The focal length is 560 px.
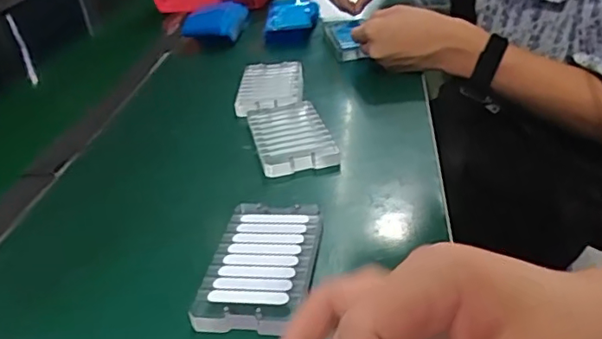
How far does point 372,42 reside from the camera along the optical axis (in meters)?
0.621

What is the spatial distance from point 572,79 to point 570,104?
28mm

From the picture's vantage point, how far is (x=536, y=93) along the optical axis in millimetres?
586

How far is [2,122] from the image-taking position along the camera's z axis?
4.138 feet

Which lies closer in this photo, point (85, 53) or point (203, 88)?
point (203, 88)

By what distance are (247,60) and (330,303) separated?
0.526 m

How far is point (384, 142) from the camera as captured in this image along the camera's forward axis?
1.686 feet

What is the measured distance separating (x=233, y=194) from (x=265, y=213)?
55 millimetres

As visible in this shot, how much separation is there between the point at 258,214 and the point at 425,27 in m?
0.319

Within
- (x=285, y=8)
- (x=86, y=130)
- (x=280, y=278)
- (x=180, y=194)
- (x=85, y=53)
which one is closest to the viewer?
(x=280, y=278)

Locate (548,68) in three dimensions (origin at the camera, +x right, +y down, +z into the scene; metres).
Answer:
(0.259, -0.105, 0.587)

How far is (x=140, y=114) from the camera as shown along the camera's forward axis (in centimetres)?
59.1

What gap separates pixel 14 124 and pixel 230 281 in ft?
3.653

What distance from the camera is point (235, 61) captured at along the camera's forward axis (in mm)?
720

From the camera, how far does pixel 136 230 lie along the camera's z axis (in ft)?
1.423

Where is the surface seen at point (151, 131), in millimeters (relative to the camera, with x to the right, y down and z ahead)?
(-147, -37, 562)

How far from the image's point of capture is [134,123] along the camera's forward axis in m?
0.579

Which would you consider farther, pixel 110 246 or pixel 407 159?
pixel 407 159

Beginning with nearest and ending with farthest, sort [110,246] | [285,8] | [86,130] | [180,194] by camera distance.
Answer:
[110,246], [180,194], [86,130], [285,8]

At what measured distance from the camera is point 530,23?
61.6cm

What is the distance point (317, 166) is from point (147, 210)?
5.78 inches

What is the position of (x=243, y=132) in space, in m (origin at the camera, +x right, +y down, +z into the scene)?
(-0.057, -0.036, 0.561)

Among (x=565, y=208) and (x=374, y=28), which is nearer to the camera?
(x=374, y=28)
